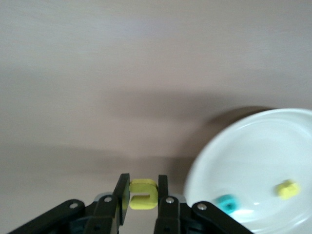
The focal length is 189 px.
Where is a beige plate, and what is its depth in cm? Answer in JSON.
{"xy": [253, 146], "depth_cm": 22.1}
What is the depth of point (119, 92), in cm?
20.2
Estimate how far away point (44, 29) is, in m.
0.182
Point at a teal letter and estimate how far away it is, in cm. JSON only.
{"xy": [225, 202], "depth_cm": 23.3}
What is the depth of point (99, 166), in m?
0.222
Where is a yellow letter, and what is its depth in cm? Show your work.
Pixel: (288, 189)
Edge pixels: (276, 195), (297, 184)
Size in the image = sqrt((297 - 276)^2 + (195 - 184)^2) = 24 px
Real size ≈ 2.9 cm
Distance from the camera = focal length * real size / size in the image = 189 * 2.9 / 24 = 22.8 cm
